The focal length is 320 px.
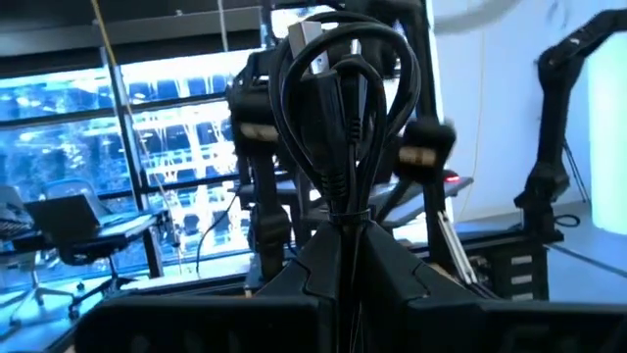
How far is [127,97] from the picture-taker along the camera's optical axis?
3.021 meters

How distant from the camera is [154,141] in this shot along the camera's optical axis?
3.130 m

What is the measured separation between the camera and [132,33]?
2.684 m

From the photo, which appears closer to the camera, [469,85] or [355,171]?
[355,171]

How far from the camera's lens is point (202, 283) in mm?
708

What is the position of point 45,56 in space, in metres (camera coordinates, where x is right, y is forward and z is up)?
(-2.367, 2.742, 1.078)

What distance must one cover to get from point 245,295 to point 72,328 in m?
0.319

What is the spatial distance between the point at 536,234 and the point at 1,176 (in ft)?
13.838

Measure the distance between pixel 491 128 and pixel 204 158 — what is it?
2.806 metres

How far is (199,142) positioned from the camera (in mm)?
3166

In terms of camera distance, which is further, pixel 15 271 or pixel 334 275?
pixel 15 271

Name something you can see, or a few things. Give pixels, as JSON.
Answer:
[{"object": "looped black usb cable", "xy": [338, 107]}]

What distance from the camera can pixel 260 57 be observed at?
0.526m

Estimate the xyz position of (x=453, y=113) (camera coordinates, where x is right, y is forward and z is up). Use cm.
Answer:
(125.2, 289.6, 61.0)

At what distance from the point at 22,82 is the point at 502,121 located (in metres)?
4.535

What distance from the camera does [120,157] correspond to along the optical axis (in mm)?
3141

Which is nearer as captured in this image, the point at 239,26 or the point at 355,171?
the point at 355,171

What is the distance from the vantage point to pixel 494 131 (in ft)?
9.823
